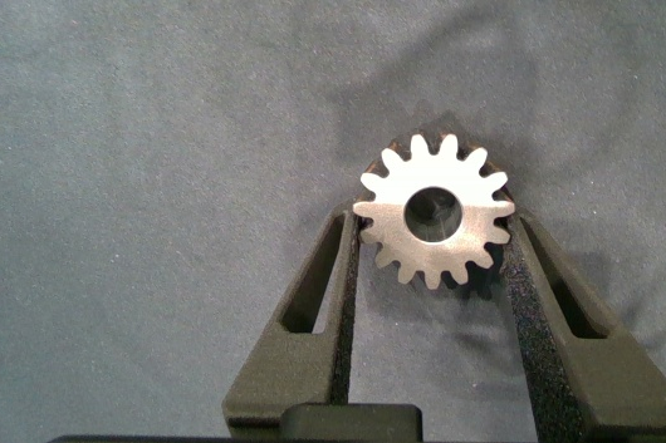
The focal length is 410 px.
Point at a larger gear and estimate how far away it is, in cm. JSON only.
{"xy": [432, 211], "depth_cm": 12.5}
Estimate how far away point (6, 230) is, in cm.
13.8
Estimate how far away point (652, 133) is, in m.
0.12
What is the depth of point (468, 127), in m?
0.12
